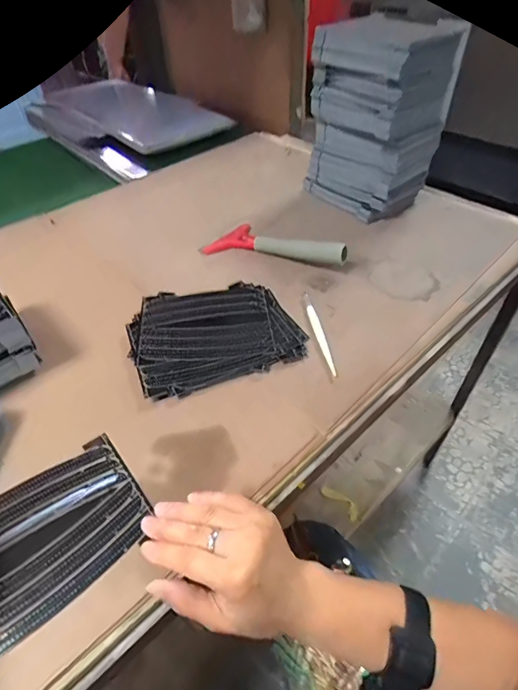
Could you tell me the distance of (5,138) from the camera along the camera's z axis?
80.06 inches

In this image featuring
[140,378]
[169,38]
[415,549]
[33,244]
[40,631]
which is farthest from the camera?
[169,38]

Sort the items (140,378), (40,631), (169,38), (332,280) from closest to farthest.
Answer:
(40,631) → (140,378) → (332,280) → (169,38)

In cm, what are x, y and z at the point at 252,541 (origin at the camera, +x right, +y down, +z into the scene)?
(-0.5, 14.6, 29.8)

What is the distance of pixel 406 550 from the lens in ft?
3.23

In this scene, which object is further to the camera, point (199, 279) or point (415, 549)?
point (415, 549)

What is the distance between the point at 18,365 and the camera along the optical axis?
1.393 ft

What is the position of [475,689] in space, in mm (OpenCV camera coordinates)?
(167, 265, 308)

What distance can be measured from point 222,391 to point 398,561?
0.81m

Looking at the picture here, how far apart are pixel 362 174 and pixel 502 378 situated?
91.9 centimetres

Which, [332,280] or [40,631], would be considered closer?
[40,631]

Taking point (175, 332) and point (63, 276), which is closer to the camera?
point (175, 332)

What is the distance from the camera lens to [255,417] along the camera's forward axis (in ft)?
1.33

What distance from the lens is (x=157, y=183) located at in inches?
31.91

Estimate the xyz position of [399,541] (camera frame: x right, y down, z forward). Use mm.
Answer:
(351, 492, 1001)

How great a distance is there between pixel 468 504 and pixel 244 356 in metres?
0.91

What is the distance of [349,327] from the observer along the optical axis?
50.1 centimetres

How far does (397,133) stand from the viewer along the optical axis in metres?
0.71

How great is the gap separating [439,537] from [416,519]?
2.55 inches

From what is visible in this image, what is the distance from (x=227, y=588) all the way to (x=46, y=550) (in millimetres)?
154

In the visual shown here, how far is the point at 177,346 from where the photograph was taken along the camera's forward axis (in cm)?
45.8

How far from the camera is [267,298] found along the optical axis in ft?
1.71

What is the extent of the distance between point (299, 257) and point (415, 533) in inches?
32.12
